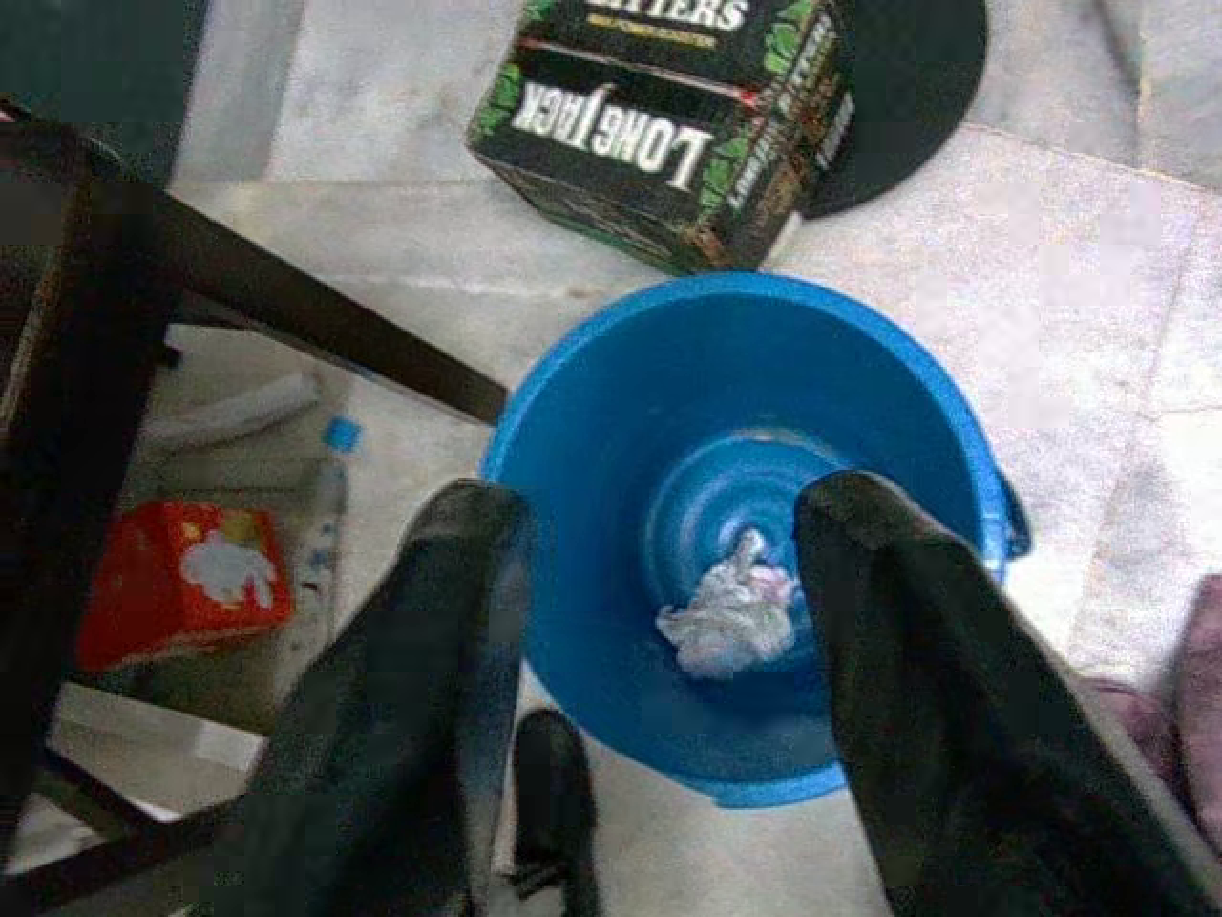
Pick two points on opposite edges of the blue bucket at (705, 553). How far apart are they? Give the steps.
Real span ≈ 25.3 cm
Endpoints: (578, 721), (885, 319)
Span in the image = sqrt((885 - 578)^2 + (721 - 319)^2) = 506 px
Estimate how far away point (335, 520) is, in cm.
74.0
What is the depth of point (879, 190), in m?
0.59
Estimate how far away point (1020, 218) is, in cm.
57.9
